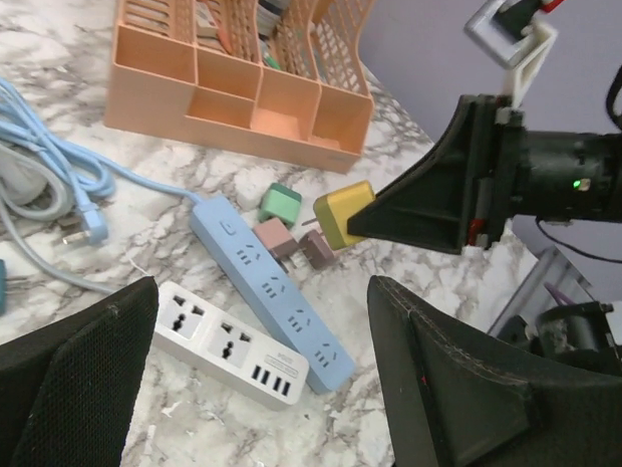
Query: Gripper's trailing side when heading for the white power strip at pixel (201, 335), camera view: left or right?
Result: right
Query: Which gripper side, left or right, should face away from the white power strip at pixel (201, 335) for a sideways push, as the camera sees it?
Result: right
